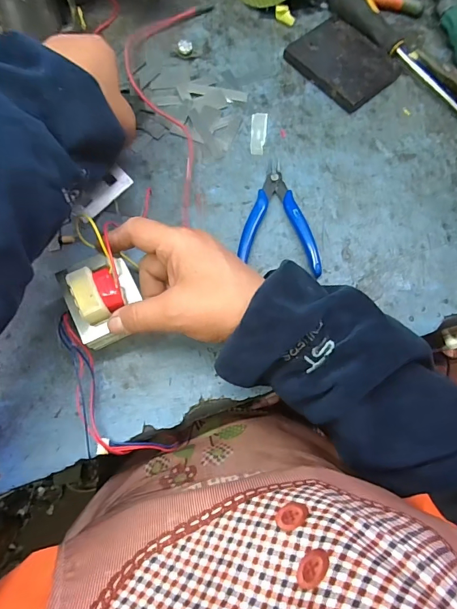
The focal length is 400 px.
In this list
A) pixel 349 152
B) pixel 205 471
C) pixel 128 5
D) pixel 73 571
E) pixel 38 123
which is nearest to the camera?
pixel 73 571

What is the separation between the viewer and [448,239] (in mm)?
397

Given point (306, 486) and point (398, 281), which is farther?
point (398, 281)

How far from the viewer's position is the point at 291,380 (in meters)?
0.298

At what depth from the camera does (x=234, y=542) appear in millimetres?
202

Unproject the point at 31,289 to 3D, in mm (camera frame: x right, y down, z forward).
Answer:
(-186, -14, 380)

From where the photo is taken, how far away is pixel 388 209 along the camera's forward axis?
406 millimetres

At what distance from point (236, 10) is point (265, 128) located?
0.173 m

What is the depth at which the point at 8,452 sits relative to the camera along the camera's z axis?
339mm

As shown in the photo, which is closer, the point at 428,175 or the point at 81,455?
the point at 81,455

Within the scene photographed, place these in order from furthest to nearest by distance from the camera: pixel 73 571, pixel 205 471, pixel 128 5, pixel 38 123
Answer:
1. pixel 128 5
2. pixel 205 471
3. pixel 38 123
4. pixel 73 571

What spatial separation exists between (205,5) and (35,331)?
0.425 metres

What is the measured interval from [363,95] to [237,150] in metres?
0.147

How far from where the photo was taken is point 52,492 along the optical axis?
1079mm

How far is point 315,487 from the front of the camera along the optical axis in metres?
0.219

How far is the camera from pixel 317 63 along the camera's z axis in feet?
1.435

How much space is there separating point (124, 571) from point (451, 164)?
46.0 centimetres

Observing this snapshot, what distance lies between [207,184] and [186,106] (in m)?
0.097

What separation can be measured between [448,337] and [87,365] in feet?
1.150

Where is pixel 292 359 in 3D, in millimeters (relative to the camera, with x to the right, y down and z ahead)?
(47, 40, 290)

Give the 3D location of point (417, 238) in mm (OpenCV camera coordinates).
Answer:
(188, -66, 396)

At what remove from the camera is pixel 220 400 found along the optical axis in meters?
0.351

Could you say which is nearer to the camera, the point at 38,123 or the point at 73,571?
the point at 73,571
